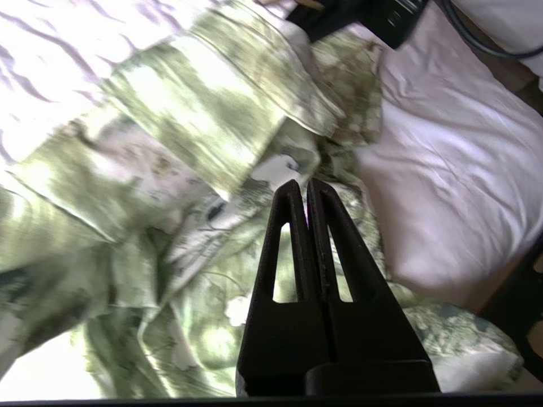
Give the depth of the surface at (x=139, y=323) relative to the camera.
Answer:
357 millimeters.
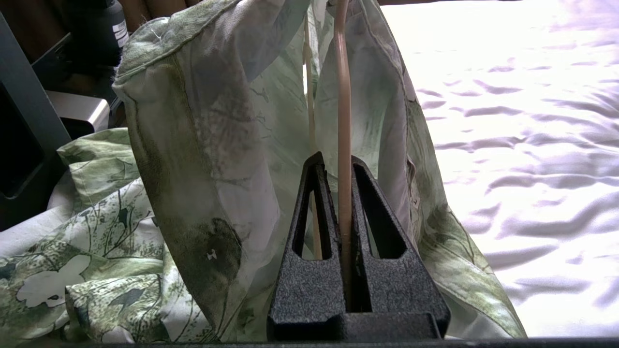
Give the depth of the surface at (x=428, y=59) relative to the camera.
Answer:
554 millimeters.
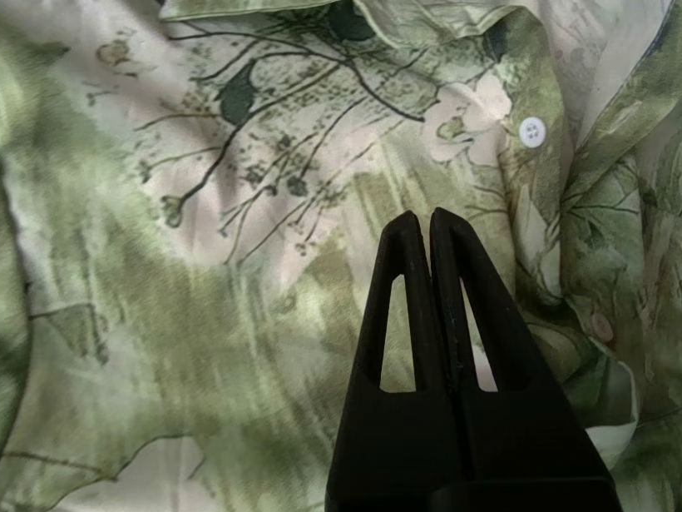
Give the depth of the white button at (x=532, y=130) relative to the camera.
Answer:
213 millimeters.
